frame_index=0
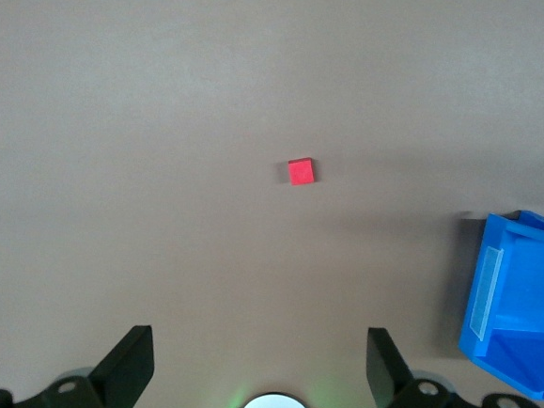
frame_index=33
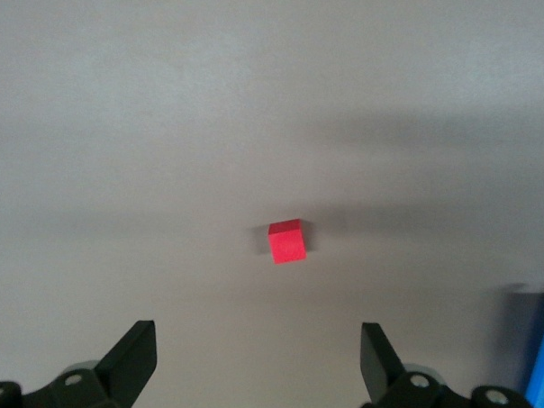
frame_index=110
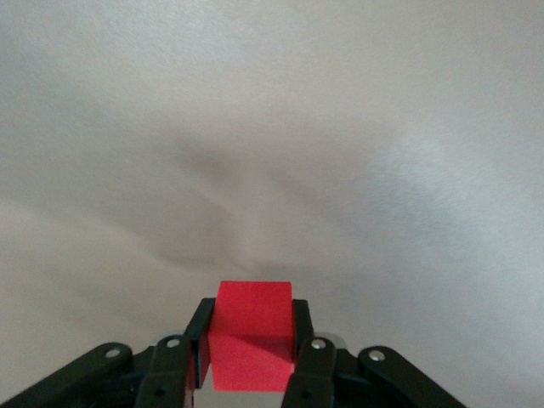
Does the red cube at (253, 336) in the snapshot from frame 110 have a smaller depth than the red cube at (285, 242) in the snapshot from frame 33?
Yes.
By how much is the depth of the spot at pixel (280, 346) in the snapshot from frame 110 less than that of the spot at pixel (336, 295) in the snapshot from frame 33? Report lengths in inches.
11.1 in.
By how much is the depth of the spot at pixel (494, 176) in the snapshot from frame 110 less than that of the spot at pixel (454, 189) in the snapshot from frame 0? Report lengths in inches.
15.1 in.
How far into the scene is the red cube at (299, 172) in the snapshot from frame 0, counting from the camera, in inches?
Around 22.5 in.
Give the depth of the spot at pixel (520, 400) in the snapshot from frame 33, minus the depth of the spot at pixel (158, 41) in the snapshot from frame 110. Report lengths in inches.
-2.8 in.
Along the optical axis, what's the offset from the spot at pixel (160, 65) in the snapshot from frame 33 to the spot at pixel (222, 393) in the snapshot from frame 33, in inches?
Around 4.2 in.
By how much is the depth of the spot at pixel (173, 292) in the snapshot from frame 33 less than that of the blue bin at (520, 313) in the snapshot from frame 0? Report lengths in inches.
7.7 in.
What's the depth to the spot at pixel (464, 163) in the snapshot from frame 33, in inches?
Around 14.0 in.
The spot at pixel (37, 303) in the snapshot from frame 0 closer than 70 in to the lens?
Yes.
